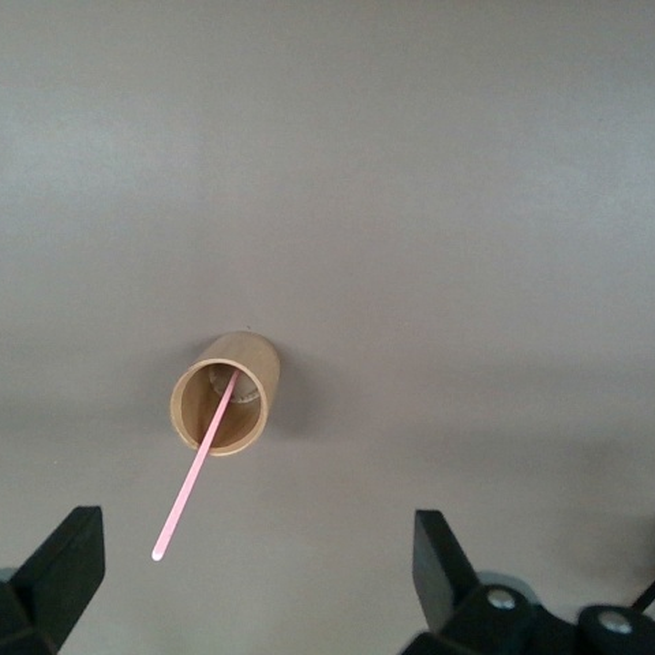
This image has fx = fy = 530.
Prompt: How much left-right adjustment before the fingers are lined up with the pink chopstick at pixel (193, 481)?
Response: Best guess: 6.6 cm to the left.

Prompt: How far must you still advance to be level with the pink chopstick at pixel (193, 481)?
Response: 22.0 cm along the approach axis.

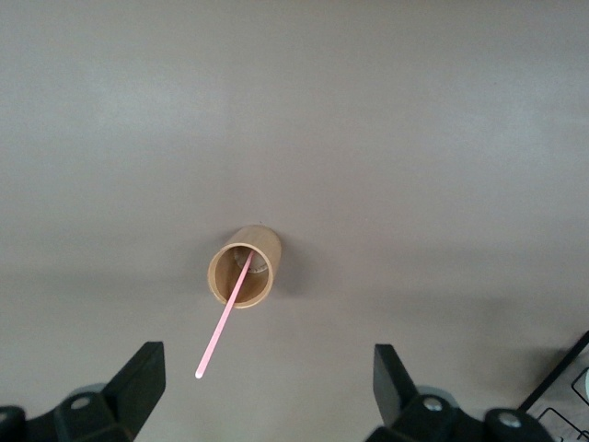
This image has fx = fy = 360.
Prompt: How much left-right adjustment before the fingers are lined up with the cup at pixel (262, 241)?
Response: Best guess: 3.0 cm to the left.

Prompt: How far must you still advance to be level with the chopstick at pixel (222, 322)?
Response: 22.4 cm along the approach axis.

